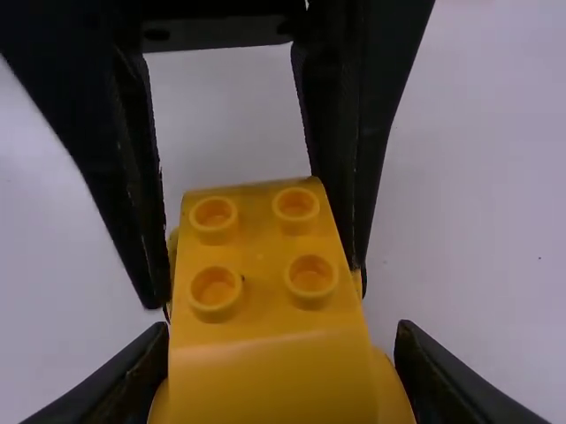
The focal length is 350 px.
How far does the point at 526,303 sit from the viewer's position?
11.6 cm

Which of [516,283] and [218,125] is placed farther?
[218,125]

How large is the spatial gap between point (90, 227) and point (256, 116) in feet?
0.335

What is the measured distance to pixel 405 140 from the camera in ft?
0.577

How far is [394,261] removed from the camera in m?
0.129

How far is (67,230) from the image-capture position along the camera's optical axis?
0.486 feet

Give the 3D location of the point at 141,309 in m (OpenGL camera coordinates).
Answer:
(-0.051, -0.033, -0.123)

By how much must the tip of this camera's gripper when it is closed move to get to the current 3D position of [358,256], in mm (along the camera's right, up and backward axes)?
(20, 24, -1)

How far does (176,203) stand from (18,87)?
0.172 m

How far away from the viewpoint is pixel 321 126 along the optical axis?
0.102 meters

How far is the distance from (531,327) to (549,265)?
0.095ft

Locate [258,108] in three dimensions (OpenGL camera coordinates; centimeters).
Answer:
(-1.5, 6.2, -20.0)

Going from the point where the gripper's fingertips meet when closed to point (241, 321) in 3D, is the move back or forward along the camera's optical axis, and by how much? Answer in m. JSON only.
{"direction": "back", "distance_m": 0.030}

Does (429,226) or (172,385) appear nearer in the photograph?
(172,385)

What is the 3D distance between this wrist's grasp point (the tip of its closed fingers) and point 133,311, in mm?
61

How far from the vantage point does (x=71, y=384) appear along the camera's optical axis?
0.108m

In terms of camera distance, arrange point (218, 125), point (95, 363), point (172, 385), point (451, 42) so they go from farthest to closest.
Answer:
point (451, 42), point (218, 125), point (95, 363), point (172, 385)

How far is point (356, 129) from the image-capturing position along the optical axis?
0.256ft

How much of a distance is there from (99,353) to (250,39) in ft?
0.378

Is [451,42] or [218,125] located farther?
[451,42]

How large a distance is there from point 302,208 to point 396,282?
2.36 inches

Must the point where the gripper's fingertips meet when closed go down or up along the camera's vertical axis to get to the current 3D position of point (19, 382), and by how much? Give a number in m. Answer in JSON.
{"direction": "down", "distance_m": 0.018}

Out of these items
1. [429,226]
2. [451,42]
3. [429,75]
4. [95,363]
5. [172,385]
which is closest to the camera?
[172,385]

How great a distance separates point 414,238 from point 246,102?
0.125m

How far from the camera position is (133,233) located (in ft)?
0.254

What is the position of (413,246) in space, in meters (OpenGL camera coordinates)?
(0.050, -0.012, -0.133)

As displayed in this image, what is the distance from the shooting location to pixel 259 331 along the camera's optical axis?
63 millimetres
